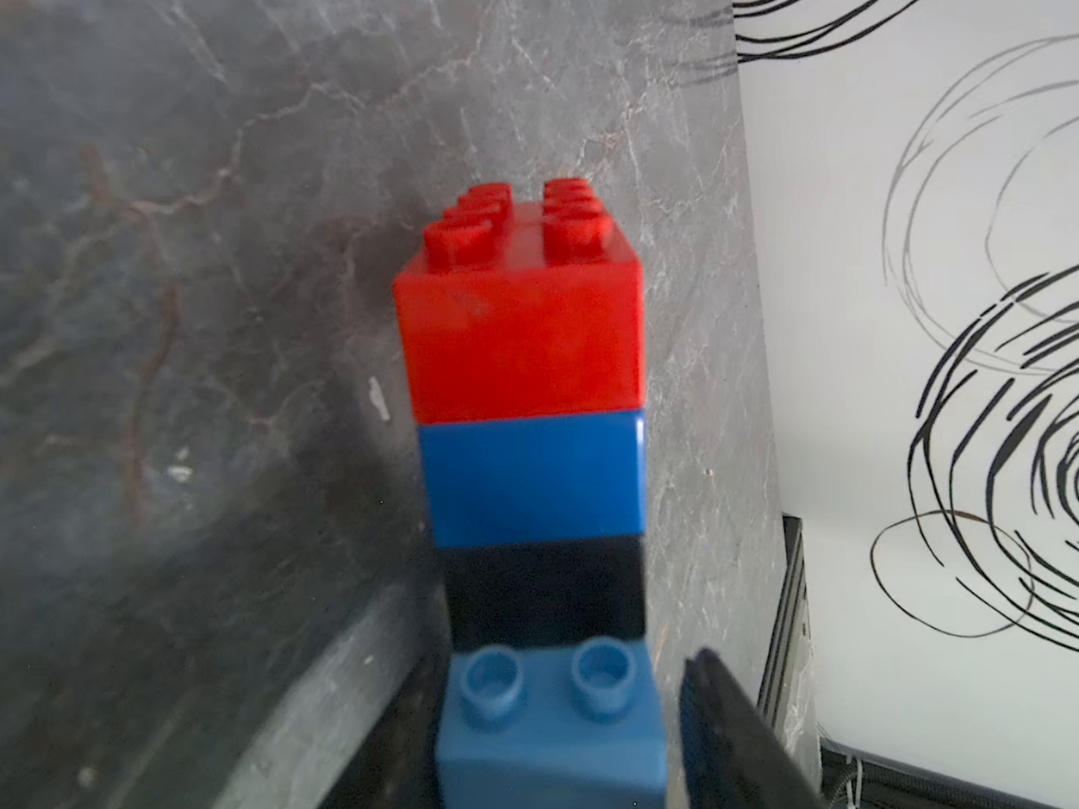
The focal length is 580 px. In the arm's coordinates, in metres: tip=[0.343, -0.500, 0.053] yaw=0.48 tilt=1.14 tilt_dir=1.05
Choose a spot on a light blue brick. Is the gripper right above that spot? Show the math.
Light blue brick: pixel (548, 737)
Spot straight below the gripper: (387, 625)
Offset right in the picture ≈ -0.016 m, ignoring height (the point only appears right of the landing spot because of the viewpoint)
Offset up in the picture ≈ 0.000 m
Picture right, in the arm's axes = (cos(yaw), sin(yaw)) = (cos(0.48), sin(0.48)) = (0.887, 0.462)
Picture up, in the arm's axes = (-sin(yaw), cos(yaw)) = (-0.462, 0.887)
Move = offset right * picture right + offset up * picture up = -0.016 * (0.887, 0.462) + 0.000 * (-0.462, 0.887) = (-0.014, -0.007) m
Target = tip + move = (0.343, -0.500) + (-0.014, -0.007) = (0.329, -0.507) m
Distance to move = sqrt((-0.014)^2 + (-0.007)^2) = 0.016 m
Lined up (within 0.02 m)? 0.016 < 0.02, so yes
